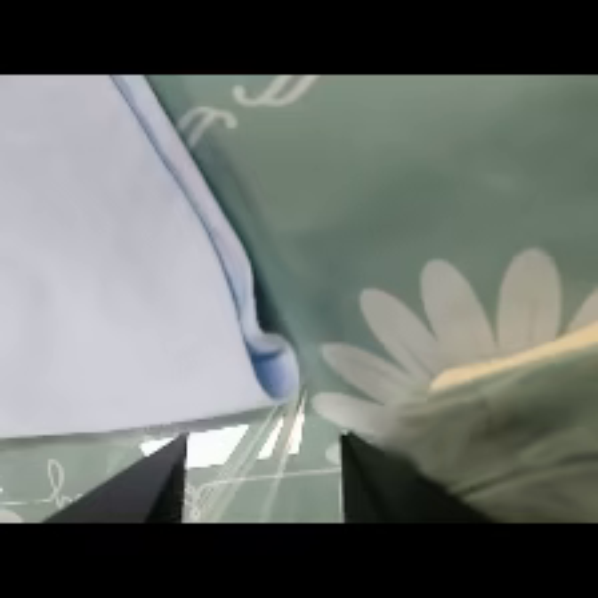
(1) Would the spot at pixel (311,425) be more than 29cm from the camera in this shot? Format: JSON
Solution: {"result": false}
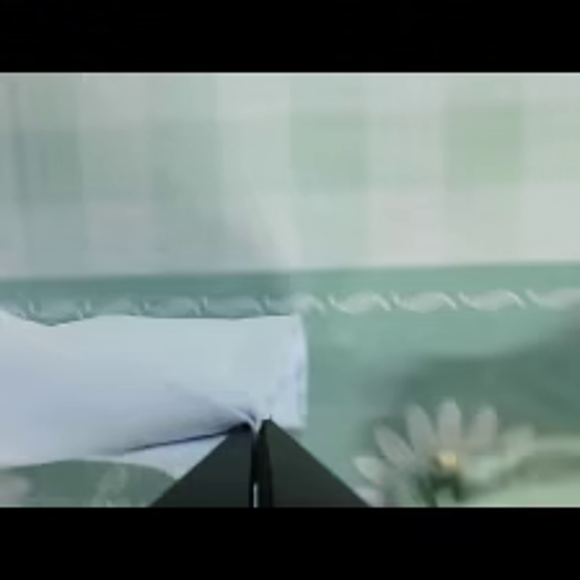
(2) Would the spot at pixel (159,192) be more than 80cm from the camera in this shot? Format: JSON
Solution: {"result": false}
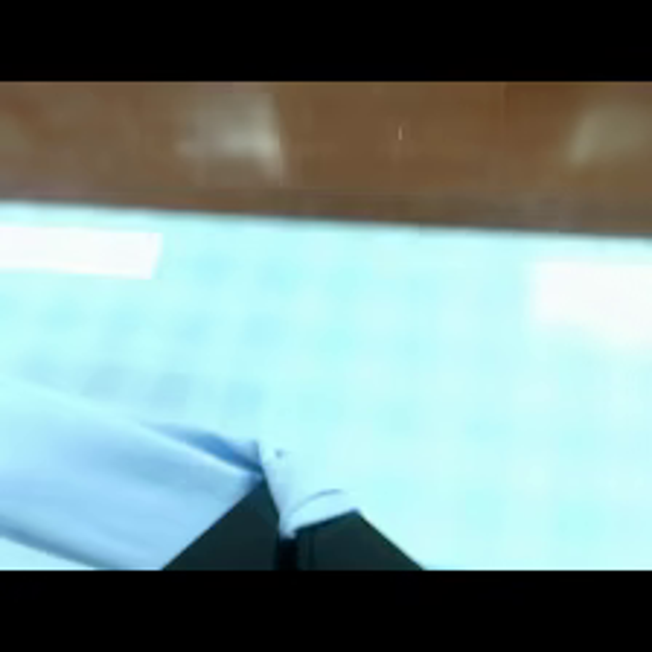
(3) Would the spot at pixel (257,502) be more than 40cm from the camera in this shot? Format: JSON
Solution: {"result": false}
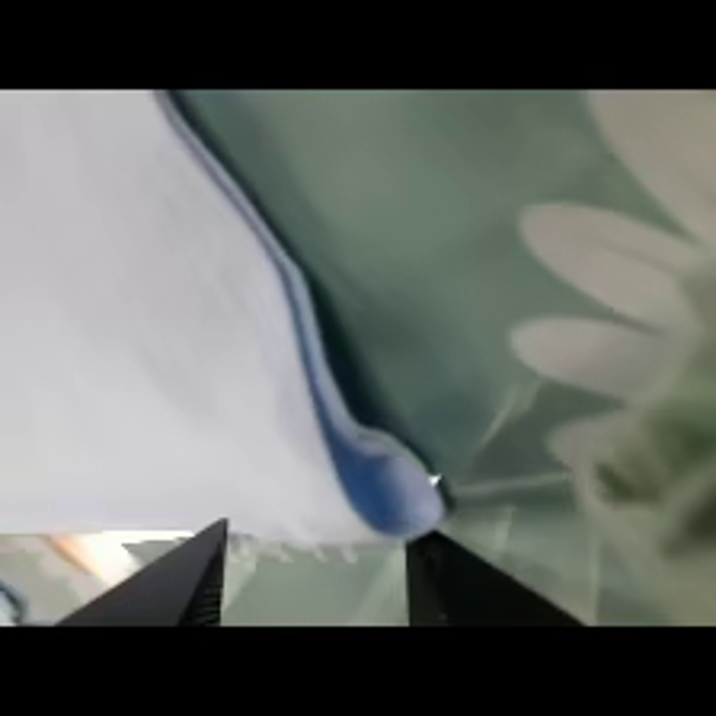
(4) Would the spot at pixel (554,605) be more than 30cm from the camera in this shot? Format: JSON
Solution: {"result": false}
